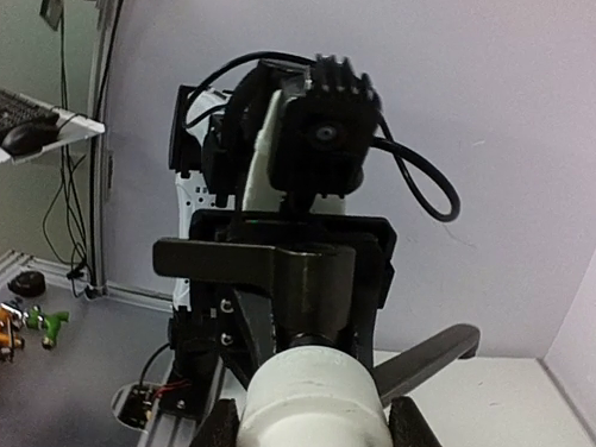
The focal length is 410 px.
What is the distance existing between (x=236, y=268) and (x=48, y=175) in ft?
2.863

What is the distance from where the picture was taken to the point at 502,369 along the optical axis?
793 millimetres

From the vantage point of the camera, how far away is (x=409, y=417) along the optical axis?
0.268 ft

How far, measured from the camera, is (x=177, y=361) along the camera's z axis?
60.7cm

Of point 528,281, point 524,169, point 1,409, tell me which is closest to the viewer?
point 1,409

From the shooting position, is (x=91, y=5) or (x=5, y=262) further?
(x=5, y=262)

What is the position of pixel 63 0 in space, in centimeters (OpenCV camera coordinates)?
(-44.3, -40.9, 60.1)

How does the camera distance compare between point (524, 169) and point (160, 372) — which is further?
point (524, 169)

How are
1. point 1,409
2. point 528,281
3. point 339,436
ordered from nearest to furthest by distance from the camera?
1. point 339,436
2. point 1,409
3. point 528,281

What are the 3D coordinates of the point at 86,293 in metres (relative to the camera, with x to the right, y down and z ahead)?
(-0.445, 0.148, 0.778)

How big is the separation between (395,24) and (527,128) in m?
0.319

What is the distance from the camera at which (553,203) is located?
0.731 m

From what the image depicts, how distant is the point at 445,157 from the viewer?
0.702 metres

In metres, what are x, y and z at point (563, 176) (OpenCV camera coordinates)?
(0.538, -0.092, 0.709)

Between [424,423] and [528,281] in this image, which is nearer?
[424,423]

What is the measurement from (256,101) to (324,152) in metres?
0.111

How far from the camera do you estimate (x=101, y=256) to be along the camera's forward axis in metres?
0.772

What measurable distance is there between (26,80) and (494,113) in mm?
1035

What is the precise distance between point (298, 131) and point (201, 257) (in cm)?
5.6

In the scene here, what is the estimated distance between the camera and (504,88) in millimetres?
649

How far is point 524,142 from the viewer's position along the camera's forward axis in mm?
686

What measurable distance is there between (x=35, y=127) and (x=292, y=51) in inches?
17.25

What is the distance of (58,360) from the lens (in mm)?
586
